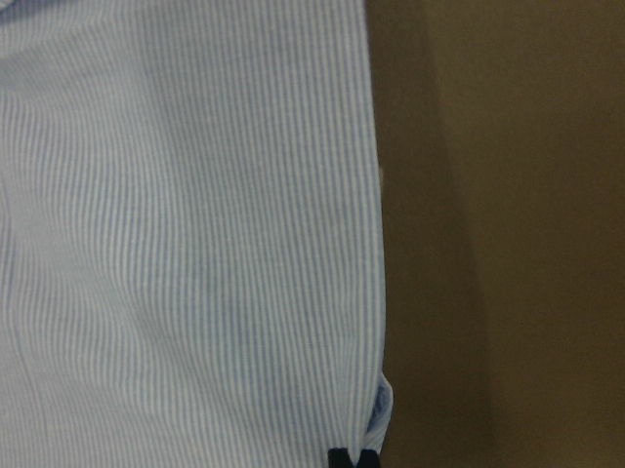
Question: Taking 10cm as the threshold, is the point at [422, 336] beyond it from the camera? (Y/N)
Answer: Y

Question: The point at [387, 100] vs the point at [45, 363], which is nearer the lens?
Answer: point at [387, 100]

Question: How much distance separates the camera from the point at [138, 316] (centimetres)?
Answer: 17.6

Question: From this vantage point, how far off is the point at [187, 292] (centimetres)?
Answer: 17.2

